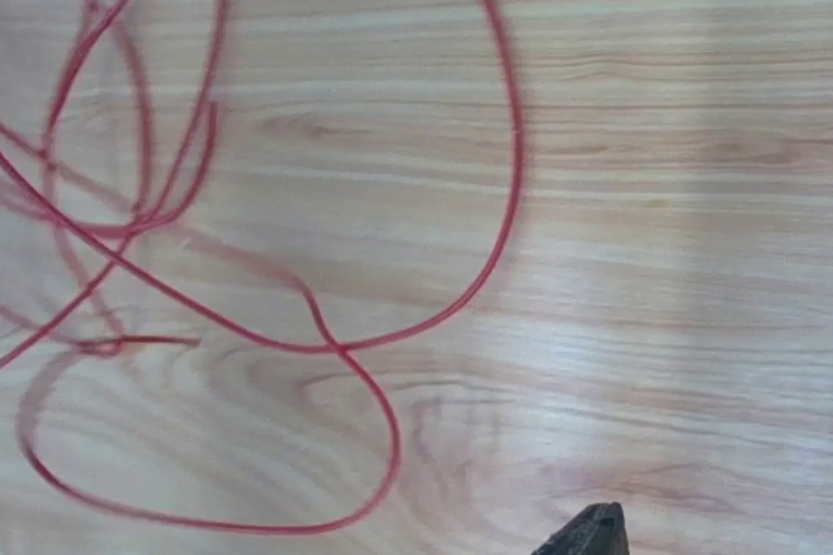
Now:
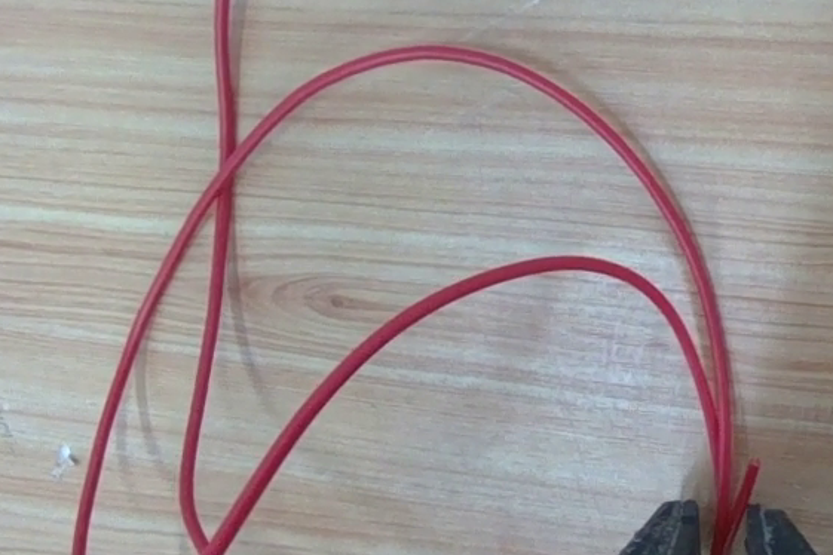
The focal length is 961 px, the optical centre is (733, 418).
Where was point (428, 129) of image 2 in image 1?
[362, 13]
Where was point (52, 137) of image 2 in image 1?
[186, 40]
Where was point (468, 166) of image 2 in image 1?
[382, 34]
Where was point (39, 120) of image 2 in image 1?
[181, 31]
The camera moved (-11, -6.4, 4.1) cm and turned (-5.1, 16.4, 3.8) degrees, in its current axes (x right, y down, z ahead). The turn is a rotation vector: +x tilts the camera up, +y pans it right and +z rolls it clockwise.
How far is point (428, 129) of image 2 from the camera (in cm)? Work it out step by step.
Same point in image 1: (362, 13)
Lens distortion: small
Without the rotation = (362, 13) rotated by (5.1, -16.4, -3.8) degrees = (-73, -138)
Parallax in x = -73 - 428 = -501 px
Pixels from centre = -73 - 733 = -806 px
Depth = (focal length * move right - pixels from centre * move ahead) / parallax = (961 * (-11) - (-806) * 4.1) / (-501) = (-10571 - (-3304.6)) / (-501) = -7266.4 / (-501) = 14.5 cm
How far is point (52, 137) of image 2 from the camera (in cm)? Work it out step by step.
Same point in image 1: (186, 40)
Lens distortion: too large to triangulate
Estimated depth ~ 15.1 cm
